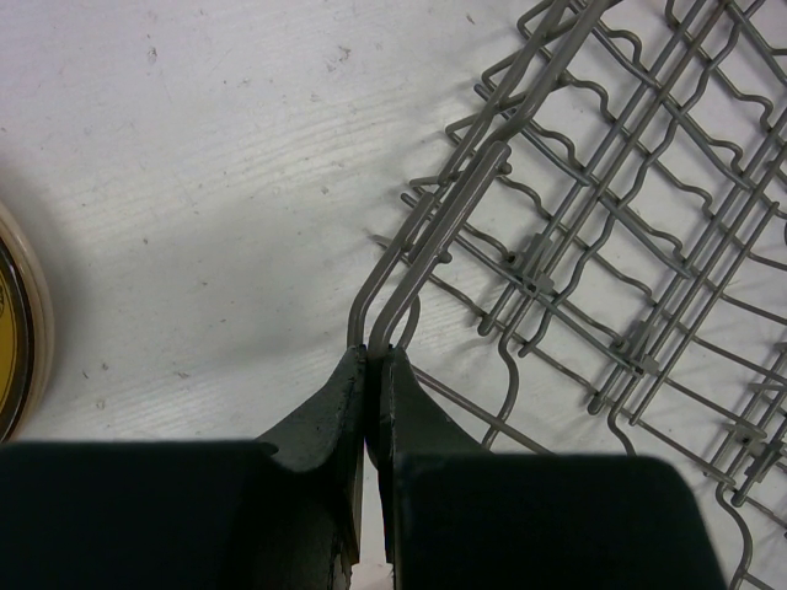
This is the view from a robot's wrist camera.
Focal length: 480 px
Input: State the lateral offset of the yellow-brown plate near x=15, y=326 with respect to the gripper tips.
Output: left by 12.5 centimetres
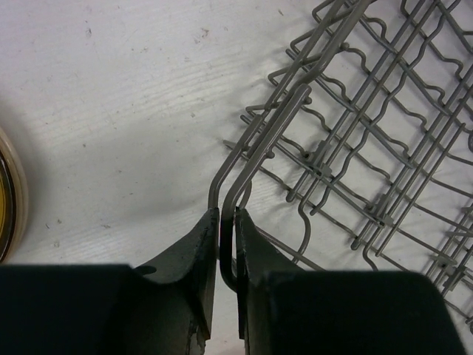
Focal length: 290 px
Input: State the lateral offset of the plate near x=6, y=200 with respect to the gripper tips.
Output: left by 12.7 centimetres
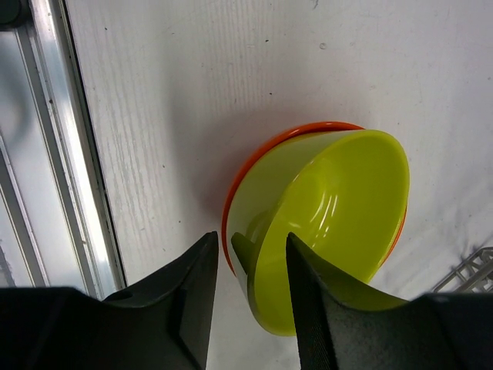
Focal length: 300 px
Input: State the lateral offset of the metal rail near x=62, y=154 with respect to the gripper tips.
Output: left by 11.0 centimetres
